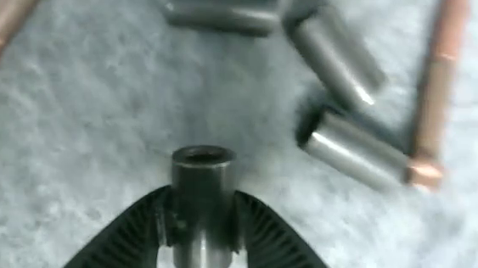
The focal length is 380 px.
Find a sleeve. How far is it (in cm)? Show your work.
Location: (200, 204)
Opposite edges: (157, 215), (236, 207)
Apparent size = √((236 − 157)² + (215 − 207)²) = 79 px
True size ≈ 2.3 cm
Depth = focal length × true size ÷ apparent size = 380 × 2.3 ÷ 79 = 11.1 cm
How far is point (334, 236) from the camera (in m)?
0.141
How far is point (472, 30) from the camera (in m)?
0.145
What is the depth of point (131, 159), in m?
0.128
